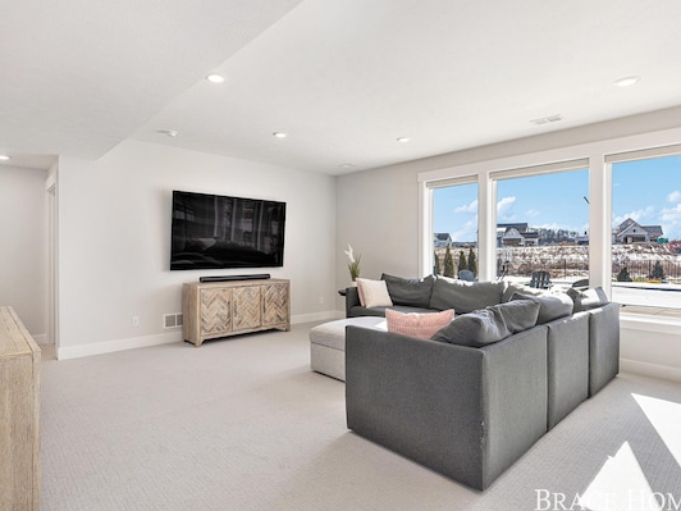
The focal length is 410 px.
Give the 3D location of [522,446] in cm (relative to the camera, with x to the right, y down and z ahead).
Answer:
(105, 110, 241)

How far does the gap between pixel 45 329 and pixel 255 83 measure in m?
4.40

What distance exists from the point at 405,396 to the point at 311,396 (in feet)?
4.01

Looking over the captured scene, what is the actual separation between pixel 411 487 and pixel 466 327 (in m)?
0.86

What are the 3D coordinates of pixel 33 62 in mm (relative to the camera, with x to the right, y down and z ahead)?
(-1658, -1045, 2151)

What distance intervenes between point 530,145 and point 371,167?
7.64ft

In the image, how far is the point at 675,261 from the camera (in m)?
4.08

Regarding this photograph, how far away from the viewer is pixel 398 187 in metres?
6.20

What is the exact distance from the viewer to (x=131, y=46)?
1.97 metres

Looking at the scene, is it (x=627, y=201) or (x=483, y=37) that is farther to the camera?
(x=627, y=201)

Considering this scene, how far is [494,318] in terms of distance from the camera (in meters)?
2.35

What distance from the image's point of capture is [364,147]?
5163 mm

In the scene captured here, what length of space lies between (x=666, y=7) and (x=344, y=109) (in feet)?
7.40

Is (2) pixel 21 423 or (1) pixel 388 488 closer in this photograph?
(2) pixel 21 423

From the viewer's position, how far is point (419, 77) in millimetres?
3072

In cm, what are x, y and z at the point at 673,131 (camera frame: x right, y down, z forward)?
(304, -113, 388)

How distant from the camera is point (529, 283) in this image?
196 inches

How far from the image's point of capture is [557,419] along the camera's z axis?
2.85m

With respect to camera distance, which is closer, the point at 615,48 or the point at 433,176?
the point at 615,48

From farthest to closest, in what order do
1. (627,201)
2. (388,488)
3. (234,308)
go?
(234,308) > (627,201) > (388,488)

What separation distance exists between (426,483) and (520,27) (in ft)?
8.42

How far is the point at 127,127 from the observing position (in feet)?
10.7

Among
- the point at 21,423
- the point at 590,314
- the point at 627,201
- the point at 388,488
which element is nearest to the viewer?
the point at 21,423
